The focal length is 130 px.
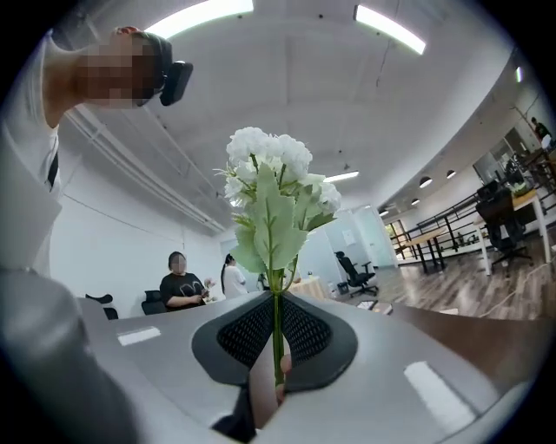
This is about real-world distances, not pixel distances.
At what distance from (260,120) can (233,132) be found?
567mm

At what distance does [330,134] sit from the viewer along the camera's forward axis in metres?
2.665

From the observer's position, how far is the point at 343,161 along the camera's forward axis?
3621 millimetres

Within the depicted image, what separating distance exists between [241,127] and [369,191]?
173.11 inches

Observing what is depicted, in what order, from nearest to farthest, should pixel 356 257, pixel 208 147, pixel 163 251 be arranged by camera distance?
pixel 163 251 → pixel 208 147 → pixel 356 257

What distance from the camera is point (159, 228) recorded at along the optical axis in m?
2.037

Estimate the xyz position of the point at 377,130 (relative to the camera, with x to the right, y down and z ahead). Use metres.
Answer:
(2.654, -2.563, 2.546)

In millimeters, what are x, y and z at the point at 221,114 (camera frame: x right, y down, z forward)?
(-991, -1974, 1809)

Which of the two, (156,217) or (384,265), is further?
(384,265)

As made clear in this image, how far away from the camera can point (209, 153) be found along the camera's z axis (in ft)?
7.997

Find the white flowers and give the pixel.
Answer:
[264,186]

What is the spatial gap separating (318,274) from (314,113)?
3835mm

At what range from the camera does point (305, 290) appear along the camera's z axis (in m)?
2.387

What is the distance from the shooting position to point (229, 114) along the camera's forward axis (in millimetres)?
1836

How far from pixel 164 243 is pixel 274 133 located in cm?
313.0

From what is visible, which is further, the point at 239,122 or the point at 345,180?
the point at 345,180

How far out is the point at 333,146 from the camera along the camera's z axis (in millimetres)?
3011

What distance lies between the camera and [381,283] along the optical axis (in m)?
2.503
